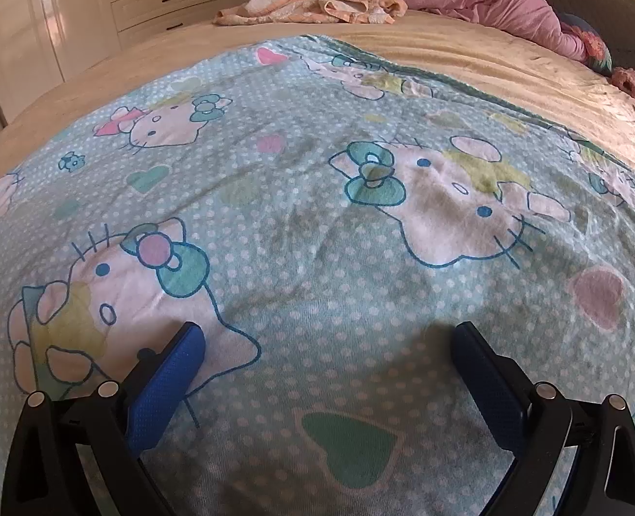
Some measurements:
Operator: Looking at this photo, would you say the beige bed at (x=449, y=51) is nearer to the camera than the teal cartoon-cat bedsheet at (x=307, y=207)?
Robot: no
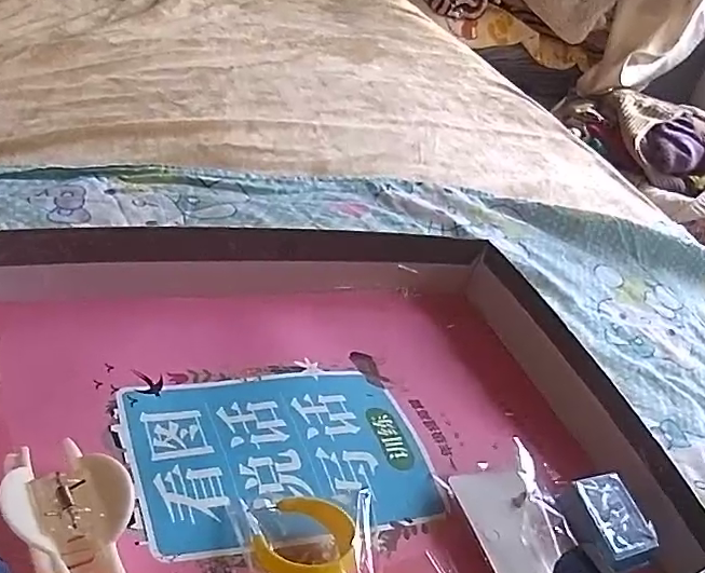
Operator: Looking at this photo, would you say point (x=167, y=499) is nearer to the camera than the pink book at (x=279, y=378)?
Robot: yes
